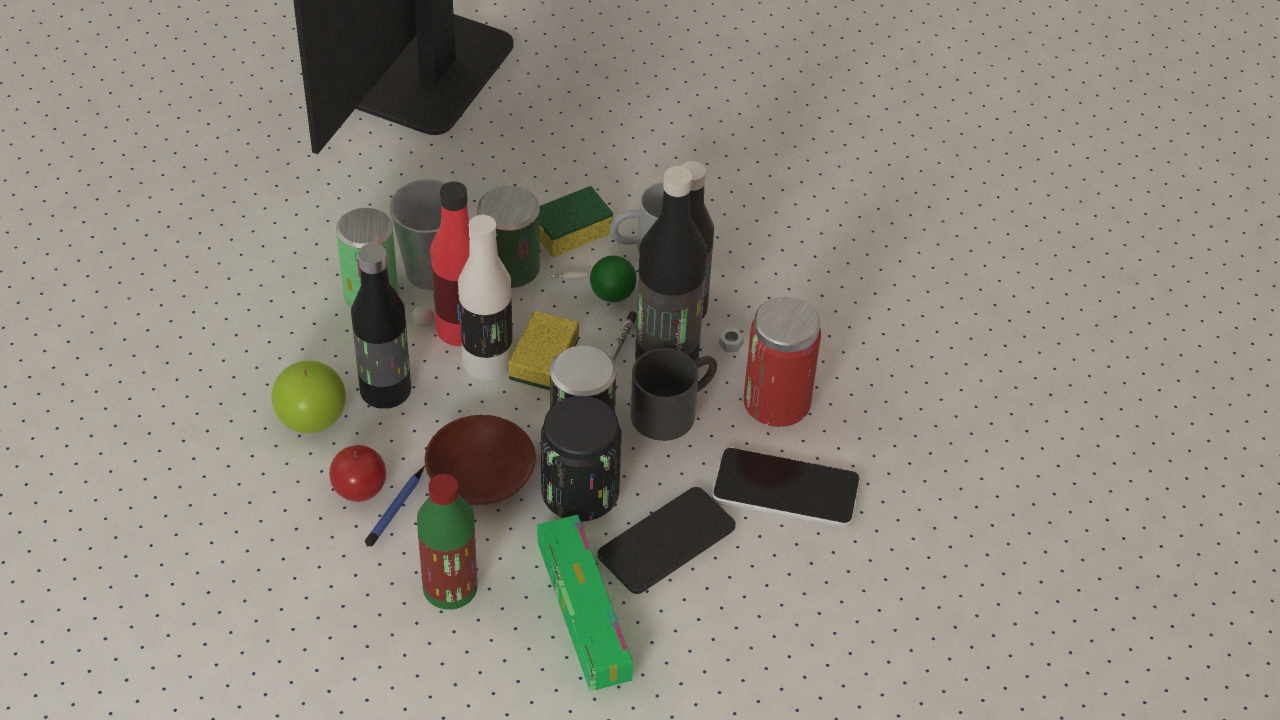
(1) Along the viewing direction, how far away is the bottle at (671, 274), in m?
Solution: ~2.32 m.
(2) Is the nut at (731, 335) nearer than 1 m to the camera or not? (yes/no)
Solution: No.
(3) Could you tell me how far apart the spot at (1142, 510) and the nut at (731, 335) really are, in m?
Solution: ~0.52 m.
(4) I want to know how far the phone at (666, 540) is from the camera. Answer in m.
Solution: ~2.30 m.
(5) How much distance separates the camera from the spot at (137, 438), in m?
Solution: ~2.38 m.
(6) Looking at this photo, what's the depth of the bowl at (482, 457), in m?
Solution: ~2.37 m.
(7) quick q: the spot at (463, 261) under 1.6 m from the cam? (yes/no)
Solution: No.
